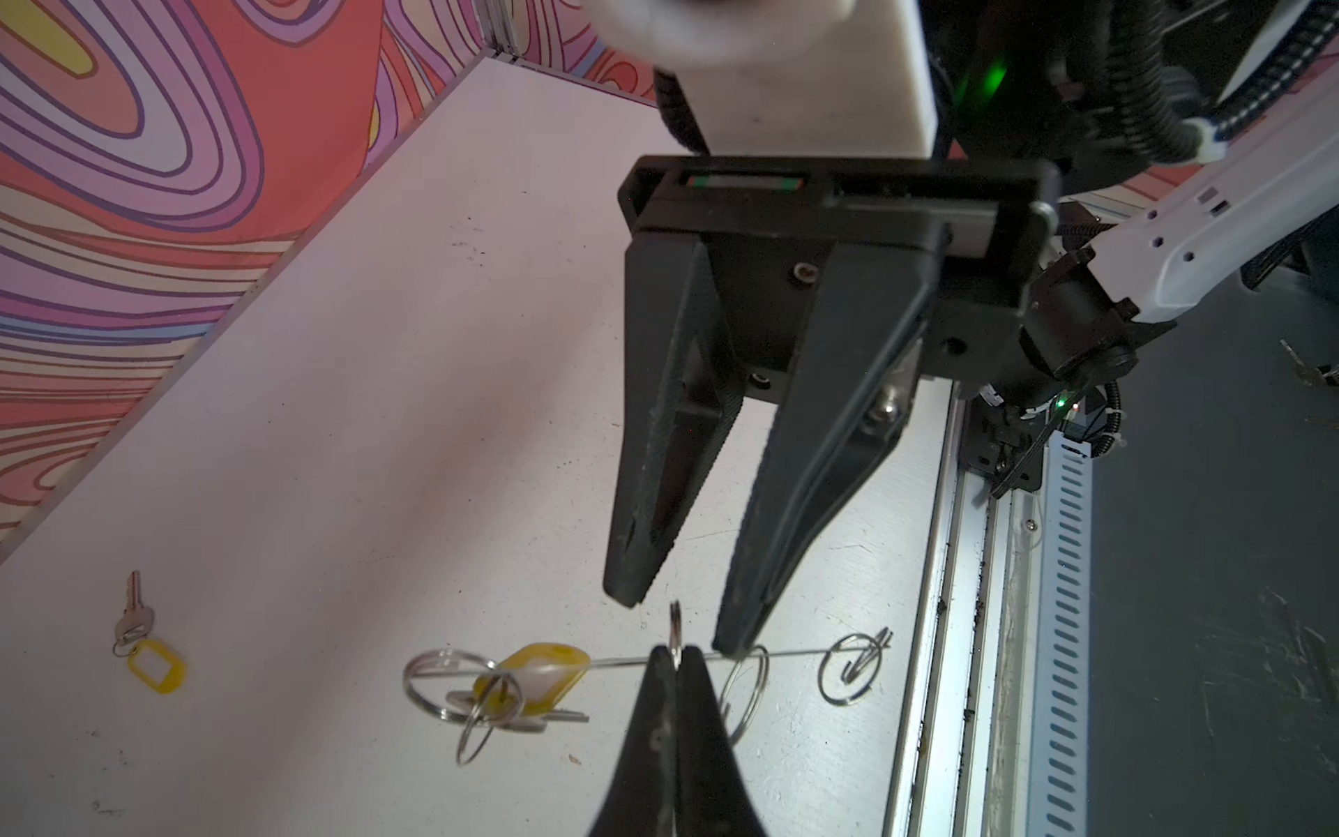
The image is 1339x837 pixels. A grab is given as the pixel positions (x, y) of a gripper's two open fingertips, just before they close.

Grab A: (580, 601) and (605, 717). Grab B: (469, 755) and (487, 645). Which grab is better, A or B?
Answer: B

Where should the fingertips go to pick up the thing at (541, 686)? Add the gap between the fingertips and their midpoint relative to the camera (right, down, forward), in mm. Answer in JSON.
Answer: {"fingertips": [[485, 741], [498, 654]], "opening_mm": 46, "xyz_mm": [-116, 170, 299]}

